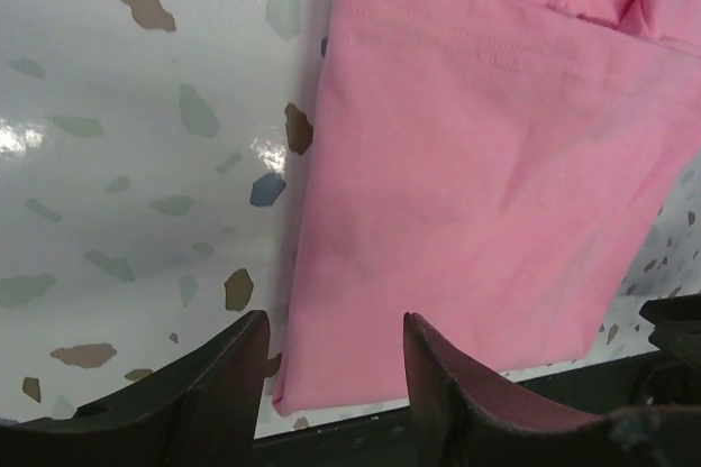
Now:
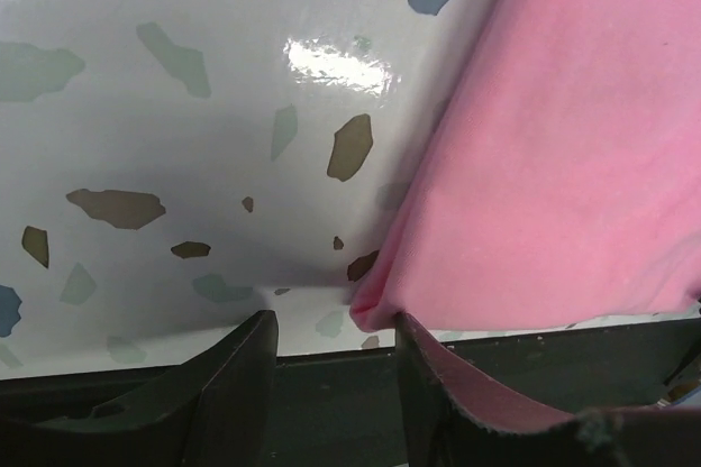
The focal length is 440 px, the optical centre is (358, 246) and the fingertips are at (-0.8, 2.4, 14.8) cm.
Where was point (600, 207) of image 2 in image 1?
[450, 295]
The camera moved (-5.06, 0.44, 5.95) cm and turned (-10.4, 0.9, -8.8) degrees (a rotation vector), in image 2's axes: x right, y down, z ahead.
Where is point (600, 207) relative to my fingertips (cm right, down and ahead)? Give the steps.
In image 1: (450, 295)
Lens distortion: small
Without the rotation = (450, 295) rotated by (10.4, -0.9, 8.8) degrees = (440, 228)
Shift in x = 440 - 600 = -160 px
Pixels from centre = 440 - 358 = 82 px
Depth = (focal length * move right - pixels from centre * move ahead) / shift = (440 * (-5.06) - 82 * 5.95) / (-160) = (-2226.4 - 487.9) / (-160) = -2714.3 / (-160) = 17.0 cm
Right of the camera = (x - centre x) * depth / focal length = (600 - 358) * 17.0 / 440 = 9.3 cm
Down from the camera = (y - centre y) * depth / focal length = (207 - 246) * 17.0 / 440 = -1.5 cm
From the fingertips = (right, down, depth) - fingertips = (9.3, -1.5, 17.0) - (-0.8, 2.4, 14.8) = (10.1, -3.9, 2.2) cm
Would the fingertips close on that exact spot? no
